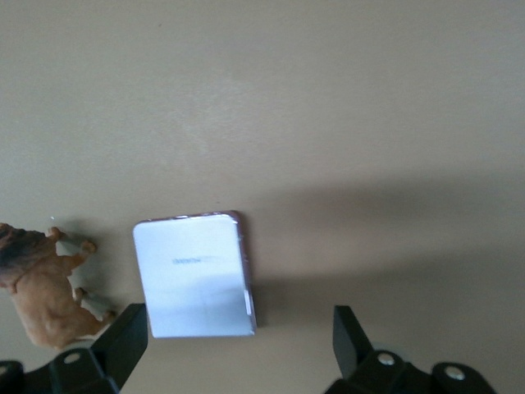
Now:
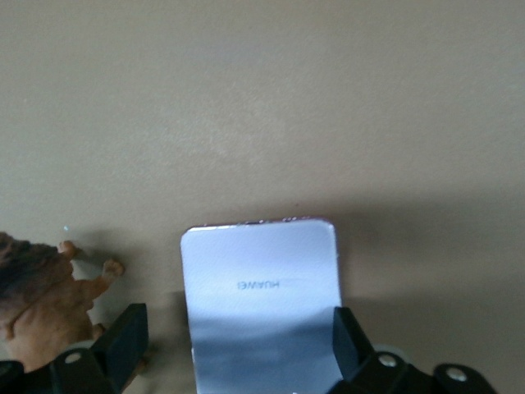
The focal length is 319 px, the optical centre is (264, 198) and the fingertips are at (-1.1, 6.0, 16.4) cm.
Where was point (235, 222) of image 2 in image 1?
[169, 218]
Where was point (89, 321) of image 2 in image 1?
[68, 283]
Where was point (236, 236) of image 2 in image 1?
[169, 228]
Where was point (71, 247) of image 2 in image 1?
[57, 232]
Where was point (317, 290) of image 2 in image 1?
[225, 264]
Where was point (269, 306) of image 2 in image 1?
[195, 275]
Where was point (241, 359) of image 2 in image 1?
[180, 313]
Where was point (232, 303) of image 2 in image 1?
[170, 273]
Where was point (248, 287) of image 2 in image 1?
[180, 263]
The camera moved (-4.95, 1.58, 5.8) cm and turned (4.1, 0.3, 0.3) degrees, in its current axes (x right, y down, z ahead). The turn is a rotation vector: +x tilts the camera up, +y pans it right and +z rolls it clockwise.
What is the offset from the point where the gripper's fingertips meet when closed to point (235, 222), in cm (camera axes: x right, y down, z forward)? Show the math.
Same point in image 1: (169, 218)
Lens distortion: small
Without the rotation = (169, 218) rotated by (-4.1, -0.3, -0.3) degrees = (167, 242)
Shift in x = 167 - 235 = -68 px
Pixels from centre = 167 - 264 = -97 px
Depth = (focal length * move right - pixels from centre * move ahead) / shift = (319 * (-4.95) - (-97) * 5.8) / (-68) = (-1579.05 - (-562.6)) / (-68) = -1016.45 / (-68) = 14.9 cm
Right of the camera = (x - centre x) * depth / focal length = (235 - 264) * 14.9 / 319 = -1.4 cm
Down from the camera = (y - centre y) * depth / focal length = (222 - 198) * 14.9 / 319 = 1.1 cm
From the fingertips = (right, down, depth) - fingertips = (-1.4, 1.1, 14.9) - (-1.1, 6.0, 16.4) = (-0.3, -4.9, -1.5) cm
Between the fingers? no
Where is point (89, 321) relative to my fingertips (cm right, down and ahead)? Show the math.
Same point in image 1: (68, 283)
Lens distortion: small
Without the rotation = (68, 283) rotated by (-4.1, -0.3, -0.3) degrees = (62, 309)
Shift in x = 62 - 89 = -27 px
Pixels from centre = 62 - 264 = -202 px
Depth = (focal length * move right - pixels from centre * move ahead) / shift = (319 * (-4.95) - (-202) * 5.8) / (-27) = (-1579.05 - (-1171.6)) / (-27) = -407.45 / (-27) = 15.1 cm
Right of the camera ~ -8.4 cm
Down from the camera ~ 5.9 cm
From the fingertips = (right, down, depth) - fingertips = (-8.4, 5.9, 15.1) - (-1.1, 6.0, 16.4) = (-7.3, -0.1, -1.3) cm
Between the fingers? no
